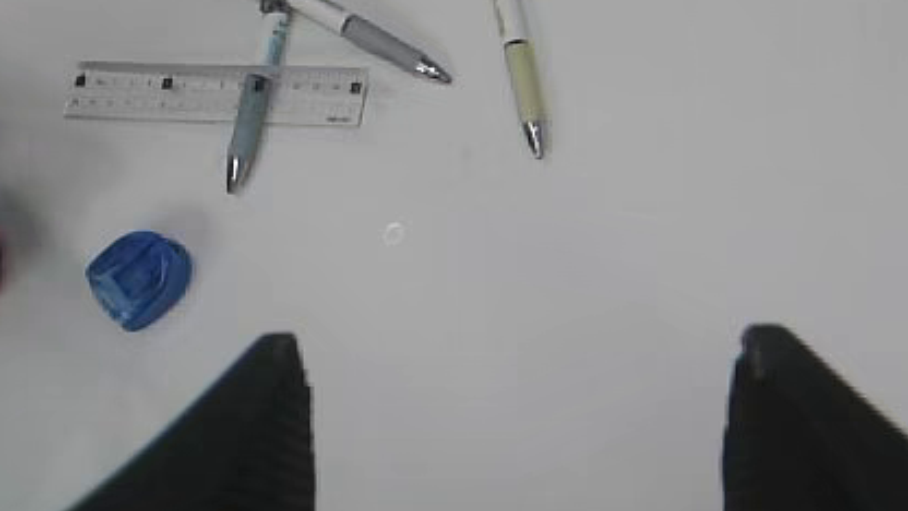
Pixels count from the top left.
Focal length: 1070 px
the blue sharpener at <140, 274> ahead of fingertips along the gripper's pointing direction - 12 inches
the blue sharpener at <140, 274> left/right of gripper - left
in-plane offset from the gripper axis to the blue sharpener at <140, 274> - 6 inches left and 7 inches down
